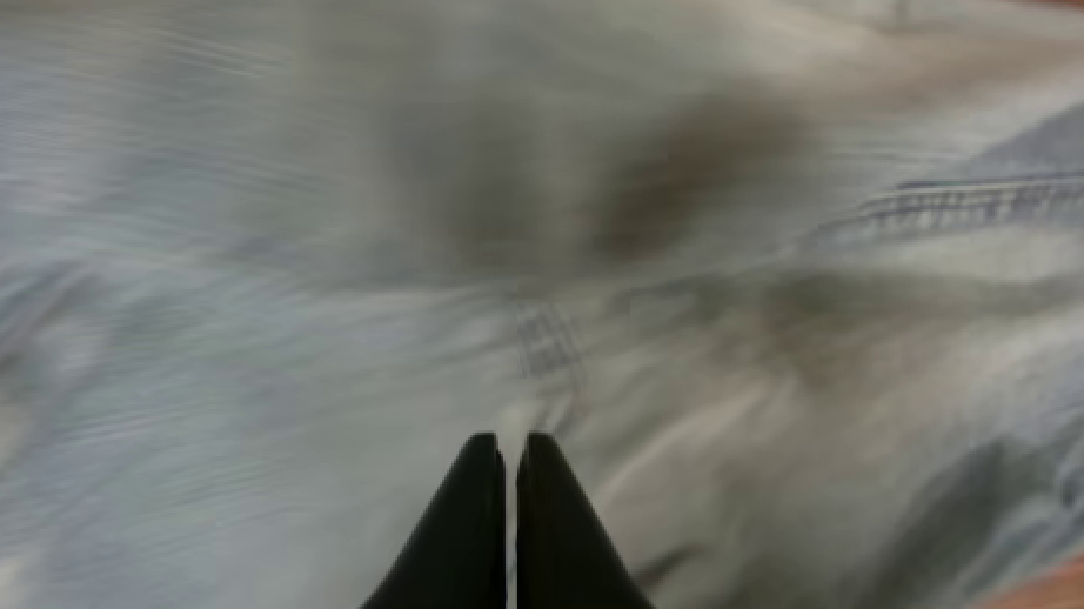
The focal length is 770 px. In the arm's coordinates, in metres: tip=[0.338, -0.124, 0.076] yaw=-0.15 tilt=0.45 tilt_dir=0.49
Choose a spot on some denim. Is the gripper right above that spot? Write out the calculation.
Denim: pixel (299, 175)
Going straight down, the gripper lands at: (377, 279)
Gap right in the picture: about -0.017 m
Gap up in the picture: about 0.026 m
Picture right, in the arm's axes = (cos(yaw), sin(yaw)) = (cos(-0.15), sin(-0.15)) = (0.989, -0.149)
Picture up, in the arm's axes = (-sin(yaw), cos(yaw)) = (0.149, 0.989)
Move = gap right * picture right + gap up * picture up = -0.017 * (0.989, -0.149) + 0.026 * (0.149, 0.989) = (-0.013, 0.028) m
Target = tip + move = (0.338, -0.124) + (-0.013, 0.028) = (0.325, -0.096) m
Distance to move = sqrt((-0.013)^2 + 0.028^2) = 0.031 m
Lined up (within 0.02 m)? 0.031 >= 0.02, so no
